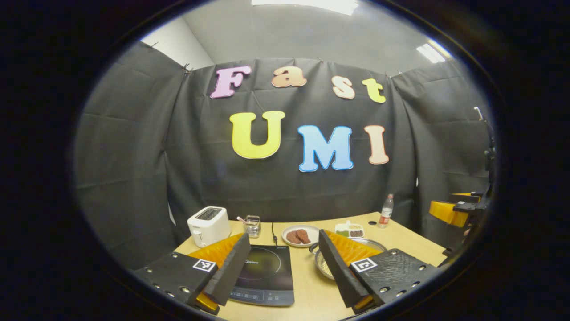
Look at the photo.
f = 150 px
Question: Report the depth value at the spot at pixel x=318, y=70.
[A] 91.8cm
[B] 45.0cm
[C] 381.6cm
[D] 187.2cm
Answer: A

Question: Report the depth value at the white toaster at x=208, y=225.
[A] 68.4cm
[B] 48.5cm
Answer: B

Question: Report the depth value at the bottle at x=386, y=211.
[A] 29.8cm
[B] 93.0cm
[C] 43.6cm
[D] 63.7cm
Answer: D

Question: Report the depth value at the pot at x=373, y=243.
[A] 27.7cm
[B] 45.2cm
[C] 17.0cm
Answer: B

